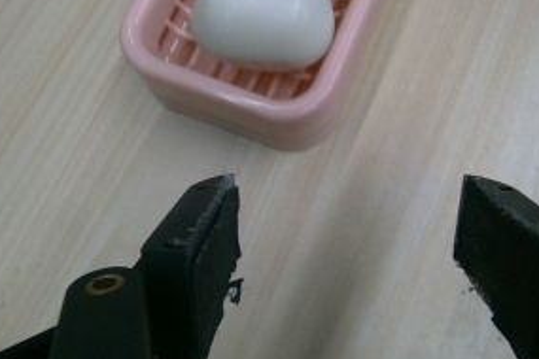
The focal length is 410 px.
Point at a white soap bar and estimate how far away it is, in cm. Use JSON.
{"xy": [263, 14], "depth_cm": 13.5}
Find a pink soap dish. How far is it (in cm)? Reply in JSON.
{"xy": [280, 108], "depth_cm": 14.1}
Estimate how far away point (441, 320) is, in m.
0.16
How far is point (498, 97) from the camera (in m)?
0.18
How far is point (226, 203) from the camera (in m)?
0.09
